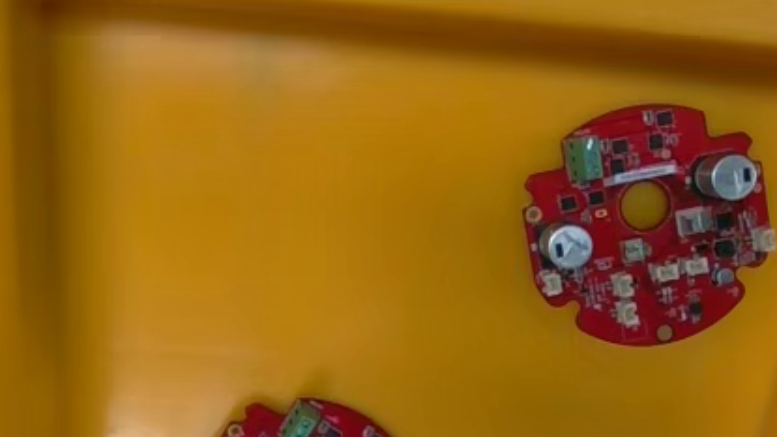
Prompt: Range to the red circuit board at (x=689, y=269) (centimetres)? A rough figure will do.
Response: 27 centimetres

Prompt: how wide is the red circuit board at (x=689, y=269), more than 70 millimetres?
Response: yes

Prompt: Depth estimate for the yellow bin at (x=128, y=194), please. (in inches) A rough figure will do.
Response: 11 inches

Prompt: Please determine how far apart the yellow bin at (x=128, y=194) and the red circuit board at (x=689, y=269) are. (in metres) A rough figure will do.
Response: 0.21 metres

